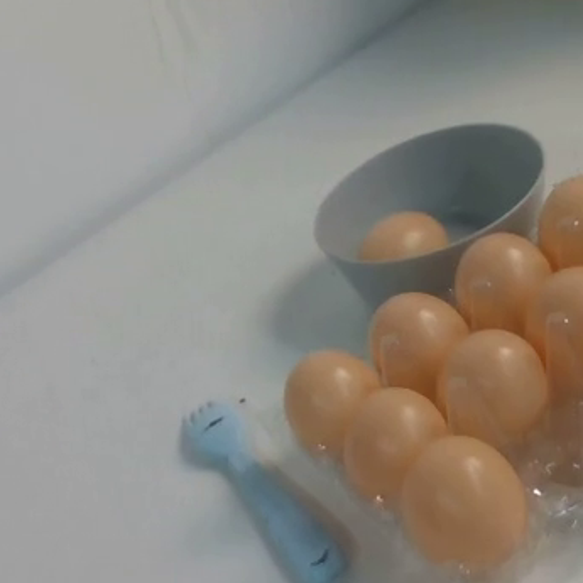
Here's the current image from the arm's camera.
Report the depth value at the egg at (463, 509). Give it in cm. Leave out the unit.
33.5
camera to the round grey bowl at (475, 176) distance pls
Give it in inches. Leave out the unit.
22.2
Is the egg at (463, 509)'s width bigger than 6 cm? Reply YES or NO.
NO.
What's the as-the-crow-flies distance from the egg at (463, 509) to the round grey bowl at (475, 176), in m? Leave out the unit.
0.284
